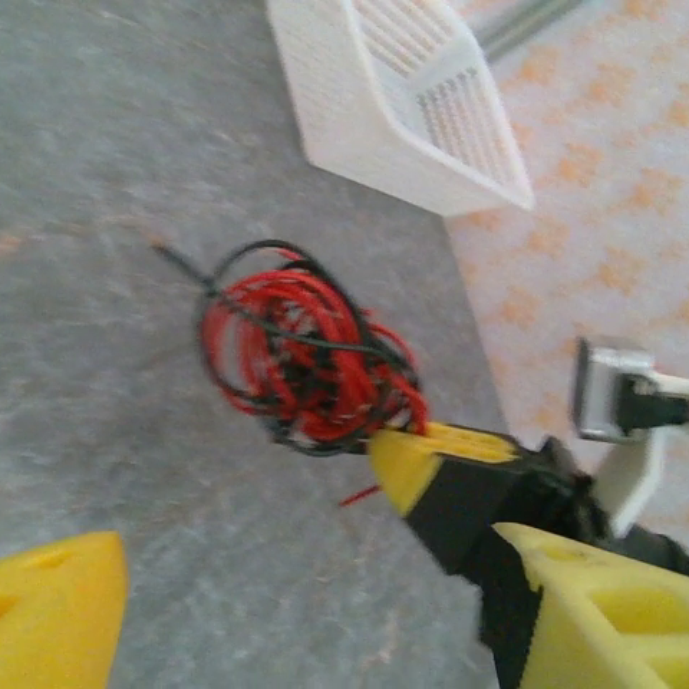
The white basket at pixel (368, 115): lateral and vertical shift needed to align the TCP, in centimeters? Just 4.7 centimeters right and 4.2 centimeters up.
How much reach is still needed along the approach axis to get level with the white basket at pixel (368, 115), in centimeters? 40.9 centimeters from the fingertips.
